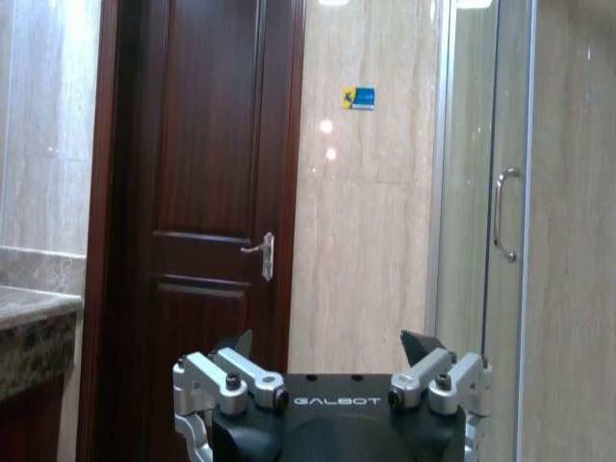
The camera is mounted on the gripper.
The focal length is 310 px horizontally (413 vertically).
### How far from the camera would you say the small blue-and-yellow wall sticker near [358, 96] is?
47.6 in

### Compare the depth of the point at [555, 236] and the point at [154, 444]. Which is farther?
The point at [154, 444]

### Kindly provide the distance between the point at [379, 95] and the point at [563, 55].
26.5 in

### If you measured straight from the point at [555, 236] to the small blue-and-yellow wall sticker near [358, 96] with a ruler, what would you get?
32.2 in

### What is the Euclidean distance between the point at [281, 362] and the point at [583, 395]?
42.9 in

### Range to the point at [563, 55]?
44.9 in

